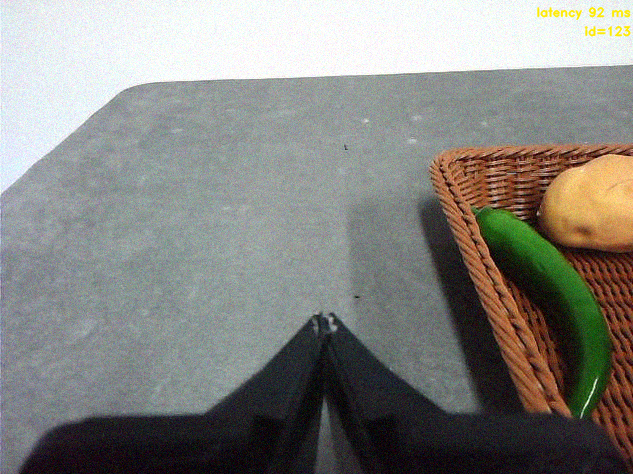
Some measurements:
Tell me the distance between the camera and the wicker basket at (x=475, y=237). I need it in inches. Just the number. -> 10.0
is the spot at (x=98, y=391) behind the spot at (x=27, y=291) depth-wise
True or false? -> False
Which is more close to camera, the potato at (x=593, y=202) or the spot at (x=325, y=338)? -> spot at (x=325, y=338)
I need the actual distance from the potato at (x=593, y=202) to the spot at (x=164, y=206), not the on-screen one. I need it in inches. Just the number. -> 13.2
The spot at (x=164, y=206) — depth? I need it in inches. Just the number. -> 16.0
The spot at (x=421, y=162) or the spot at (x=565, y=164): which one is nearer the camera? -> spot at (x=565, y=164)
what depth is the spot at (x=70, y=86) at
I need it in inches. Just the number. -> 28.2
